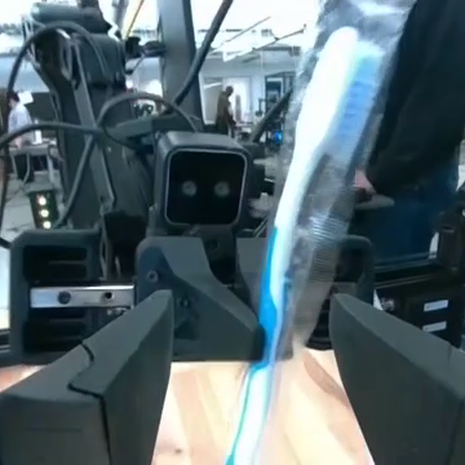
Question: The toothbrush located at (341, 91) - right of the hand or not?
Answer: yes

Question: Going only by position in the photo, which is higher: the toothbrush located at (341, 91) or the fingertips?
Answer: the toothbrush located at (341, 91)

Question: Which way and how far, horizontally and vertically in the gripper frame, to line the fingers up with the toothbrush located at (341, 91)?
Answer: 0.028 m to the right and 0.054 m up

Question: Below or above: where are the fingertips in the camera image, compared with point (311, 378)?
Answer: above

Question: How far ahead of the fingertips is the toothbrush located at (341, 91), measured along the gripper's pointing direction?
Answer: 0.036 m

